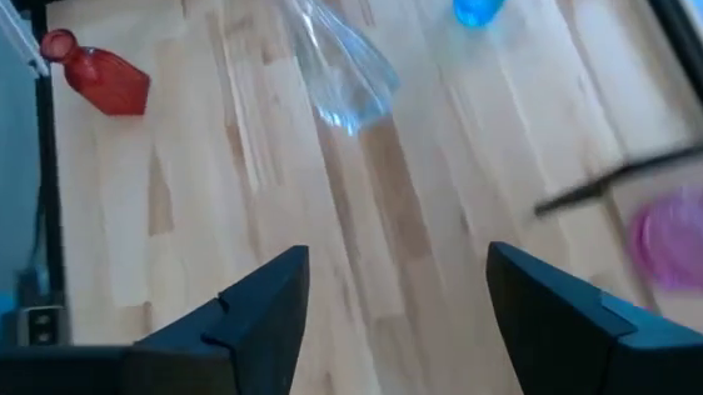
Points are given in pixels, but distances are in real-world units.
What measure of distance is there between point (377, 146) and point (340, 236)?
0.354ft

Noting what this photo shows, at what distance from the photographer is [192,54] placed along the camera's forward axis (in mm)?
506

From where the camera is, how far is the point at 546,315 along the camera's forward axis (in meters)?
0.076

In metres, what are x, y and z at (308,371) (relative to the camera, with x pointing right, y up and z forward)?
(-0.043, -0.176, 0.412)

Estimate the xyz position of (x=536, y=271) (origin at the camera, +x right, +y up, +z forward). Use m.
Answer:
(0.039, -0.016, 0.085)

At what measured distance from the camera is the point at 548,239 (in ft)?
1.350

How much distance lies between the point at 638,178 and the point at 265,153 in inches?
14.02

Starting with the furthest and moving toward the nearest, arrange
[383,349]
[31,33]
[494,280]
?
[31,33], [383,349], [494,280]

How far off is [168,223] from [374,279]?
0.792 feet

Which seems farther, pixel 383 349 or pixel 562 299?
pixel 383 349

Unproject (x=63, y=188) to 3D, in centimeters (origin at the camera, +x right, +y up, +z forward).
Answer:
(-34.4, 1.1, 48.7)

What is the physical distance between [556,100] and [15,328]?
1.974 ft

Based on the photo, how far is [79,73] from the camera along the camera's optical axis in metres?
0.427

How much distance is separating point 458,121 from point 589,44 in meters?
0.177

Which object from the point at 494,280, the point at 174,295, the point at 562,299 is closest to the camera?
the point at 562,299

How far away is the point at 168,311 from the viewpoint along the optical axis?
0.441 meters

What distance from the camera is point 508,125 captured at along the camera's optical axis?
44.1cm

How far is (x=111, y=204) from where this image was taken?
47.5cm

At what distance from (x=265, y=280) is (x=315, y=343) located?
36.0 cm

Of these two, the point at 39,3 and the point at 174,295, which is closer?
the point at 174,295

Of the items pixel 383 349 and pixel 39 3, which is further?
pixel 39 3

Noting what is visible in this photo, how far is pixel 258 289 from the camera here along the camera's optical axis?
0.078 m

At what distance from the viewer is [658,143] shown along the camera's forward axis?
1.372 feet
